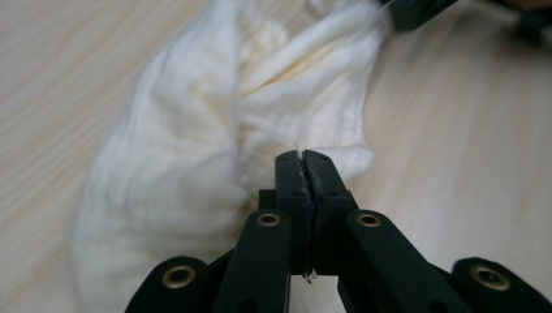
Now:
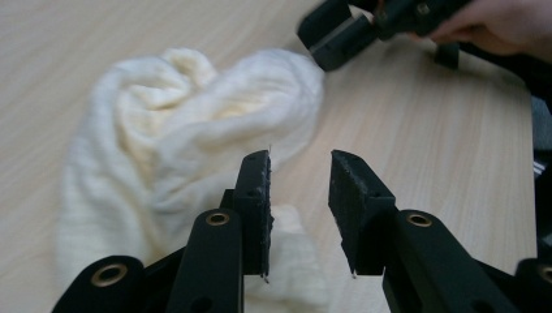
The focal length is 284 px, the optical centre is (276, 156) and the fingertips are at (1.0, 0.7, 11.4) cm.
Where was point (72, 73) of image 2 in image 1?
[123, 41]
